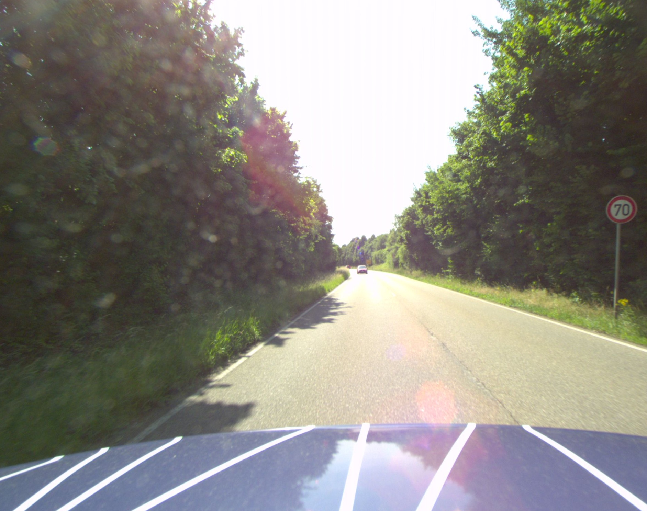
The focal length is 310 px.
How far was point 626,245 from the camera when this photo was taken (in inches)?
286

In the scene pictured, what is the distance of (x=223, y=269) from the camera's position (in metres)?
17.0

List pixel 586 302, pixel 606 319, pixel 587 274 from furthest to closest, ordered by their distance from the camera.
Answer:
pixel 587 274 → pixel 586 302 → pixel 606 319

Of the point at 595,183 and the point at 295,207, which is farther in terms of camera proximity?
the point at 295,207

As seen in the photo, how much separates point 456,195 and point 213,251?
13.3 meters

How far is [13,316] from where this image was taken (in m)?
5.85

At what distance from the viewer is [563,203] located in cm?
785

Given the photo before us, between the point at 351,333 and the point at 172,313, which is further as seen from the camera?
the point at 172,313

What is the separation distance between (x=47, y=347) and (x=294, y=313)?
5.70 meters

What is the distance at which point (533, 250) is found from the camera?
1221 centimetres

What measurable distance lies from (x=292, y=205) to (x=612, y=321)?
14244 millimetres

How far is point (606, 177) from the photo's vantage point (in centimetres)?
792

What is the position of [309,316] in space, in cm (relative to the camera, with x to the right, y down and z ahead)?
(-40, 204, 1053)

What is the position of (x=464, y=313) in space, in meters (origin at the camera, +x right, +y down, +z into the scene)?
(4.59, 1.89, 9.52)

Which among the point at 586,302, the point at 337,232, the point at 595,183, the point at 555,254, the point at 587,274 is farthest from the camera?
the point at 337,232

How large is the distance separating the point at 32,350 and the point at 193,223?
6219 millimetres

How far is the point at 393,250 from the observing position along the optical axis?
202 ft

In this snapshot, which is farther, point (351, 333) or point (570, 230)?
point (570, 230)

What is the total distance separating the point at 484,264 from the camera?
17.8 meters

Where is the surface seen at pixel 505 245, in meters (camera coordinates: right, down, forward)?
(9.05, -0.49, 14.40)

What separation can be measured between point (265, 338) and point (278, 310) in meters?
3.14

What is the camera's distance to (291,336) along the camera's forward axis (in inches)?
301

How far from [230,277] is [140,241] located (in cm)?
859
